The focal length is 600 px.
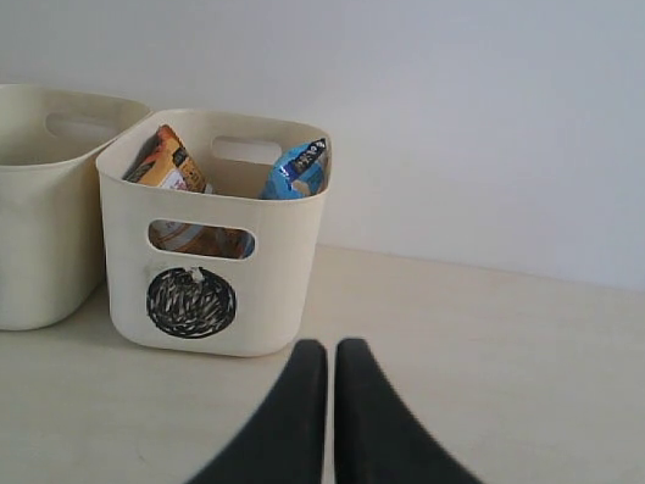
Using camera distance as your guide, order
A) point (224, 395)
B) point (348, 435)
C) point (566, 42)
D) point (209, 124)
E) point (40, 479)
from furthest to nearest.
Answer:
point (209, 124) → point (566, 42) → point (224, 395) → point (40, 479) → point (348, 435)

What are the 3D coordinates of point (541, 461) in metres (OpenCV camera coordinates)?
(0.154, 0.154, 0.426)

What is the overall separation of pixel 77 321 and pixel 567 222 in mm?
512

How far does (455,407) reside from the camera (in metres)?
0.468

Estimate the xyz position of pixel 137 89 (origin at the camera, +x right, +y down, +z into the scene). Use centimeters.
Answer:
(-20.0, -16.5, 65.3)

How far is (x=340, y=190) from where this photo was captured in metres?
0.681

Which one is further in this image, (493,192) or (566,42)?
(493,192)

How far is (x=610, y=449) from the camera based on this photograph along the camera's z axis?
1.465ft

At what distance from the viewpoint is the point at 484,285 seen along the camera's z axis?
0.667 m

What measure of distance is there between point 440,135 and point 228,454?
1.963 ft

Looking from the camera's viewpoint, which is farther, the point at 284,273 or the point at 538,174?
the point at 538,174

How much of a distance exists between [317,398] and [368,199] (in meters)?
0.597

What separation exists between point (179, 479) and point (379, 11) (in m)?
0.455

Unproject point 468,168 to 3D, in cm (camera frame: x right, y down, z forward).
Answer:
(16.1, -8.1, 65.5)

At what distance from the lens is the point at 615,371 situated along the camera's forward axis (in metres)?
0.542

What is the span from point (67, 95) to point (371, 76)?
323 millimetres

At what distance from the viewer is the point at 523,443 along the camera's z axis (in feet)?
1.447

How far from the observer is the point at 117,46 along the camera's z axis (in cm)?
63.4

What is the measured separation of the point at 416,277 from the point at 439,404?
213 mm

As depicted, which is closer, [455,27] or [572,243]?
[455,27]

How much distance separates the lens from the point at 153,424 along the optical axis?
416 millimetres

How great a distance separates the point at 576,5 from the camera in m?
0.572

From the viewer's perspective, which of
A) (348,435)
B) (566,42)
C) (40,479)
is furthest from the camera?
(566,42)
